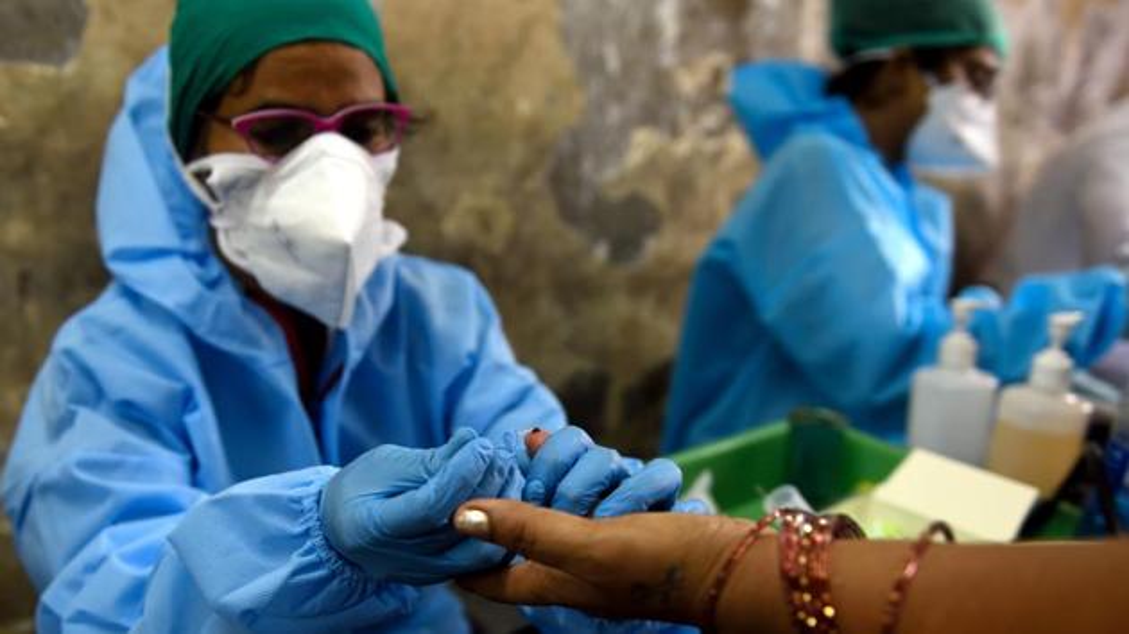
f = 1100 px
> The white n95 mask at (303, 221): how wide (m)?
0.16
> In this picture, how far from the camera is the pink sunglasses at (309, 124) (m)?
0.82
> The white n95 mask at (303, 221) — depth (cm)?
78
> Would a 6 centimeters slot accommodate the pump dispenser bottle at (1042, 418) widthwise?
No.
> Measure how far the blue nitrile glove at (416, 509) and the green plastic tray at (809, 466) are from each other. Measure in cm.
53
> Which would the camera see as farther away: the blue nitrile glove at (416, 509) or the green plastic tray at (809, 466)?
green plastic tray
